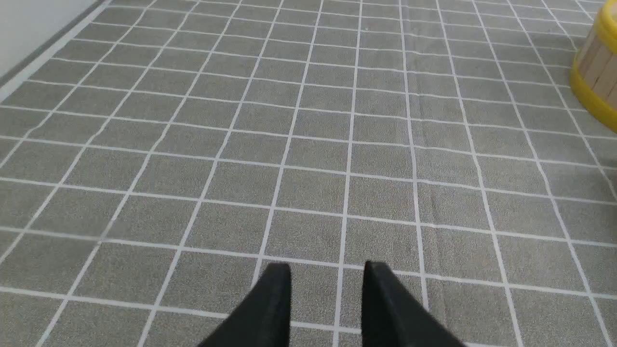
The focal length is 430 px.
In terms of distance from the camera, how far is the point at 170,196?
29.4 centimetres

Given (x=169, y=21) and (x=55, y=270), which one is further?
(x=169, y=21)

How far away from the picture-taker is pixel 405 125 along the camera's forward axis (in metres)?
0.36

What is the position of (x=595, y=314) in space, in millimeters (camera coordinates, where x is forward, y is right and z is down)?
(241, 157, 75)

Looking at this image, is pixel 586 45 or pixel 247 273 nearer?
pixel 247 273

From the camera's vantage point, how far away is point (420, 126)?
36.3cm

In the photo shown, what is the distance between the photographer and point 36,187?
296 mm

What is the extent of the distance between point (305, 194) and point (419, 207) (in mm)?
78

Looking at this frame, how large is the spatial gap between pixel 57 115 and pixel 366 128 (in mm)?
251

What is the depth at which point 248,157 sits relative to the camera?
32.6 centimetres

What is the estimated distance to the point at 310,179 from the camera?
0.31m

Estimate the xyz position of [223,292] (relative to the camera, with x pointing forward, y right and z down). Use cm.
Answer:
(24.3, -4.9, 6.3)

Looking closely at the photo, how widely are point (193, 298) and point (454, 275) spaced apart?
15.0 centimetres

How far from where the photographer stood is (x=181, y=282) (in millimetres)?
247

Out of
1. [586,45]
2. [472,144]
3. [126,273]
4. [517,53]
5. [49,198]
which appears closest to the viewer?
[126,273]

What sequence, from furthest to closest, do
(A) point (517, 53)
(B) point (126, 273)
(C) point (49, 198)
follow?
(A) point (517, 53), (C) point (49, 198), (B) point (126, 273)

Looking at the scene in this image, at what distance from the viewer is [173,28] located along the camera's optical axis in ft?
1.56

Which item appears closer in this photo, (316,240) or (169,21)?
(316,240)

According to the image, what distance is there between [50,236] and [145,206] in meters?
0.06

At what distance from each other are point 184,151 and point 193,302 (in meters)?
0.13

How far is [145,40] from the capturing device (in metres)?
0.45

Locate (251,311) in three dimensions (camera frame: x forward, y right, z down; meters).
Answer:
(0.087, -0.012, 0.027)

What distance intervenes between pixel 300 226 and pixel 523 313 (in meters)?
0.14
